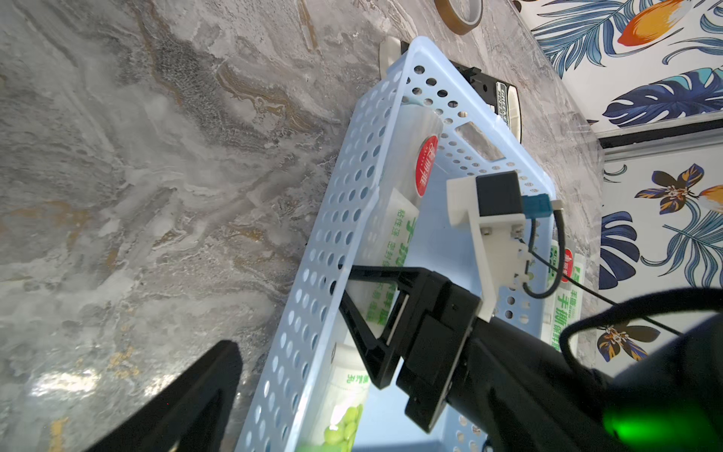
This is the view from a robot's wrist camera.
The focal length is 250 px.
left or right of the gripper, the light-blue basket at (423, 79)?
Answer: right
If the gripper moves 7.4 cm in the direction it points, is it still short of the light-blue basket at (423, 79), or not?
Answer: yes
